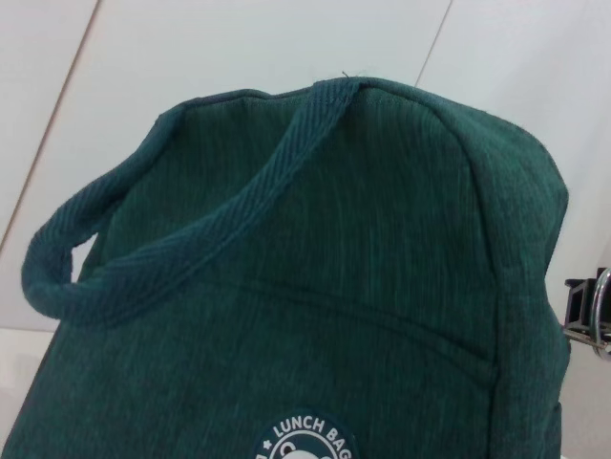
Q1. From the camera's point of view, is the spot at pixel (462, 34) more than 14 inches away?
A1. yes

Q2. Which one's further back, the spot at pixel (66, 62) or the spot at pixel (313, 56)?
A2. spot at pixel (313, 56)

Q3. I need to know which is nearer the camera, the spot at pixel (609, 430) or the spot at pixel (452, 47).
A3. spot at pixel (452, 47)

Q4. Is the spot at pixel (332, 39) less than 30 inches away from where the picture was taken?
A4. yes

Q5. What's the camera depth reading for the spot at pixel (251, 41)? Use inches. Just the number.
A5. 18.8

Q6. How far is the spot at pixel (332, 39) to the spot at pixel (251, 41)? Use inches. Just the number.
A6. 3.8

